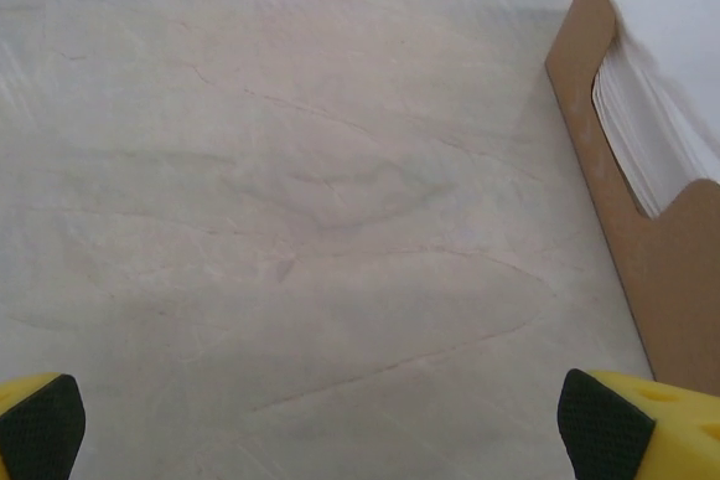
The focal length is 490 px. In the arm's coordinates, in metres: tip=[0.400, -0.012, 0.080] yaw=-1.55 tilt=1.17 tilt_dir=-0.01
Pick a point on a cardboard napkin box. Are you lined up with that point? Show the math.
Cardboard napkin box: at (621, 201)
Spot straight below the gripper: (307, 478)
Gap right in the picture ≈ 0.121 m
Gap up in the picture ≈ 0.091 m
Picture right, in the arm's axes = (cos(yaw), sin(yaw)) = (cos(-1.55), sin(-1.55)) = (0.021, -1.000)
Picture up, in the arm's axes = (-sin(yaw), cos(yaw)) = (1.000, 0.021)
Move = gap right × picture right + gap up × picture up = 0.121 × (0.021, -1.000) + 0.091 × (1.000, 0.021) = (0.094, -0.119) m
Goal = tip + move = (0.400, -0.012) + (0.094, -0.119) = (0.494, -0.131) m
Length of the move = √(0.094² + (-0.119)²) = 0.152 m
Lined up (within 0.02 m)? 0.152 ≥ 0.02, so no
